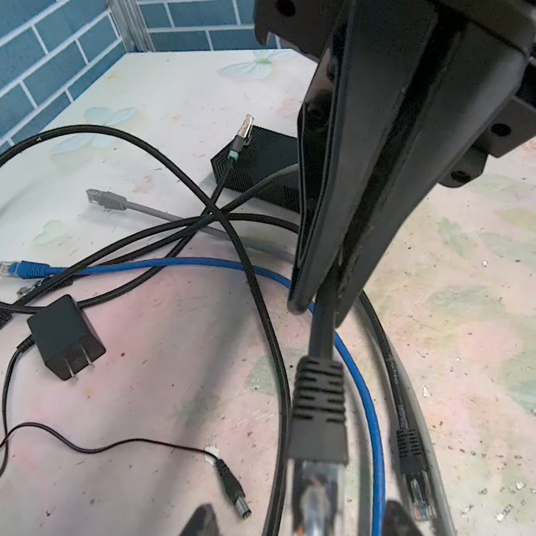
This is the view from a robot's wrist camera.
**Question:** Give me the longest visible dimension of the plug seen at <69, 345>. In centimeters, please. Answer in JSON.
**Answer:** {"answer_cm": 5.5}

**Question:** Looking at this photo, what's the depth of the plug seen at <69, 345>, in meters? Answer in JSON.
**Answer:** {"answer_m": 0.282}

